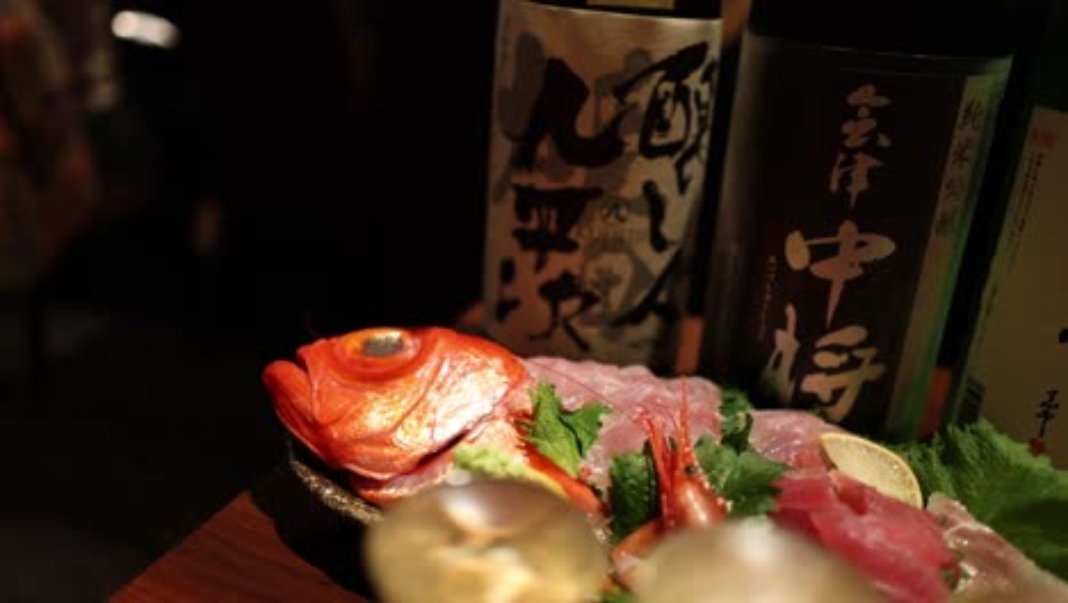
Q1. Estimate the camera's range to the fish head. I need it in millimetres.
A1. 614

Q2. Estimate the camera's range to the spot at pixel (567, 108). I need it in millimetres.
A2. 673

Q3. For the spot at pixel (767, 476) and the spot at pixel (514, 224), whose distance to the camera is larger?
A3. spot at pixel (514, 224)

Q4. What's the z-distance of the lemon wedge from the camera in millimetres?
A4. 620

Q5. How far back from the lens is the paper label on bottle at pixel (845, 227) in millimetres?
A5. 644

